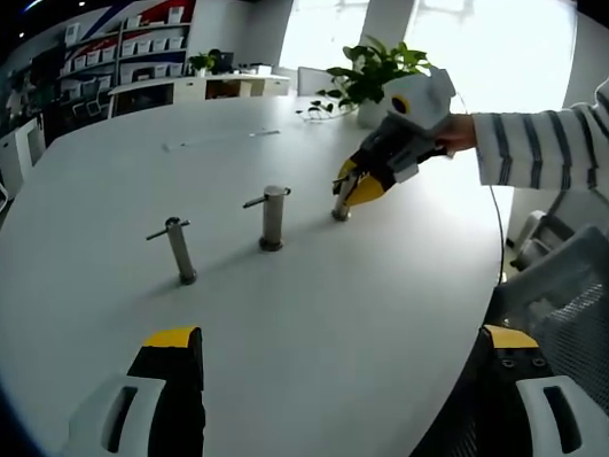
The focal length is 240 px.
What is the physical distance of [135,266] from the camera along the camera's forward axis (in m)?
0.203

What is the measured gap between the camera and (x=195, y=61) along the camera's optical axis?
231.8 cm

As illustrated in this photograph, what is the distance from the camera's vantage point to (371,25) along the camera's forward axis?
2.032m

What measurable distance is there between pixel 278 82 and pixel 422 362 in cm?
334.5

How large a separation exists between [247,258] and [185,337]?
0.488 ft

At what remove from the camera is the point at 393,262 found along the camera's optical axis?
0.262 metres

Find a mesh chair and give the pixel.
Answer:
[577, 288]

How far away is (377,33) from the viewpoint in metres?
2.021

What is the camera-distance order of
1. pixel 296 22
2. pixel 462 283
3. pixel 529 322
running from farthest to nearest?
pixel 296 22, pixel 462 283, pixel 529 322

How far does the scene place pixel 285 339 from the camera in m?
0.177

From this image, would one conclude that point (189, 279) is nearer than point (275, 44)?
Yes

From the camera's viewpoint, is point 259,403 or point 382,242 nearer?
point 259,403

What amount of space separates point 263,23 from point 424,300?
534.1cm

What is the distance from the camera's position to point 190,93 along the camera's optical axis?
2.218m

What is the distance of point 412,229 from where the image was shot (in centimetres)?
32.2

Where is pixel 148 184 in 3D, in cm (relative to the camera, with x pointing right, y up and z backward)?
(-25.0, 6.7, -32.4)

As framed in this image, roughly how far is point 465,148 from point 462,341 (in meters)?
0.245

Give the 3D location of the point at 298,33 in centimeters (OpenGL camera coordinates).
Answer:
(-21.2, 313.2, -301.9)
